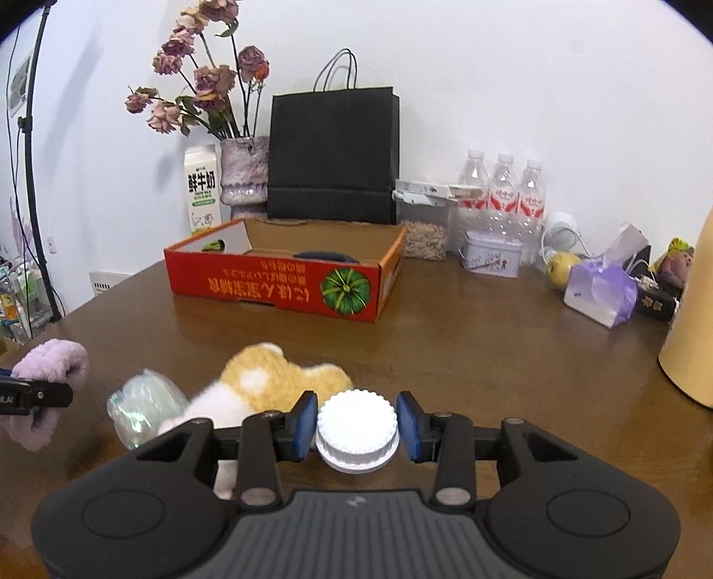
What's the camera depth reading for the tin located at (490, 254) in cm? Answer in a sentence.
The depth of the tin located at (490, 254) is 54.8 cm.
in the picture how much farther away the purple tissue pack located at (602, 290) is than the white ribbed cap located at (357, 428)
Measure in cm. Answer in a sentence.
The depth gap between the white ribbed cap located at (357, 428) and the farther purple tissue pack located at (602, 290) is 26.9 cm.
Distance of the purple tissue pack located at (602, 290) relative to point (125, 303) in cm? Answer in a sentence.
The estimated distance from the purple tissue pack located at (602, 290) to point (125, 303) is 73.8 cm.
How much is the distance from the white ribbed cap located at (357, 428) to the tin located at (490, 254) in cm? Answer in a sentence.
The 3D distance between the white ribbed cap located at (357, 428) and the tin located at (490, 254) comes to 50.8 cm.
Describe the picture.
A black gripper holds a round white ridged object over a brown table with a plush toy, a red box, a black paper bag, a vase of flowers and water bottles.
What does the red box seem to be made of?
Printed cardboard
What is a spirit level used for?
It is used to check whether a surface is perfectly horizontal or vertical.
